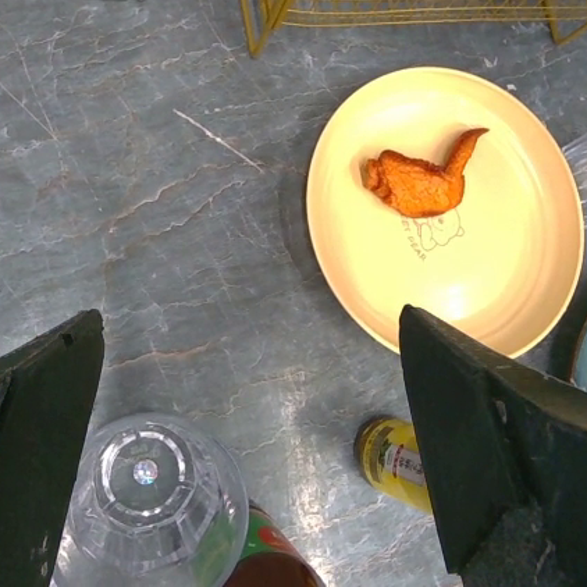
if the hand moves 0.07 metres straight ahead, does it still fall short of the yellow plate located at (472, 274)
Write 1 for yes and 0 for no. 1
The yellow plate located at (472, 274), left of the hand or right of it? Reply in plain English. I'm going with right.
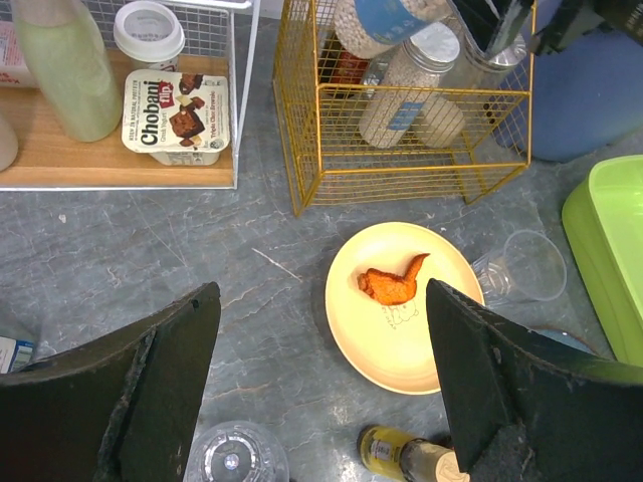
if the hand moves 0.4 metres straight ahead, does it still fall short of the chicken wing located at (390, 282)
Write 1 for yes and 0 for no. 0
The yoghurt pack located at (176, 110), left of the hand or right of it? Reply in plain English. I'm going with left.
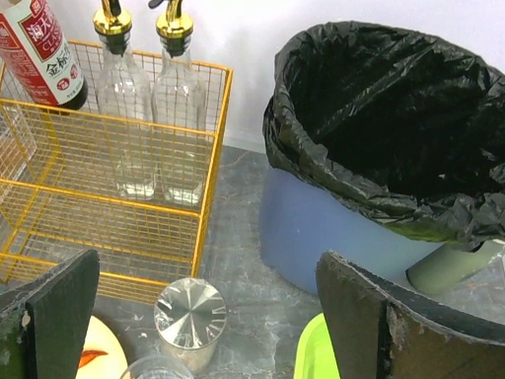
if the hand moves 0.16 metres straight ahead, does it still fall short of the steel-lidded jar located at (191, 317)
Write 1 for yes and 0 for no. 0
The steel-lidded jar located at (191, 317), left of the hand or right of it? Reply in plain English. I'm going with left.
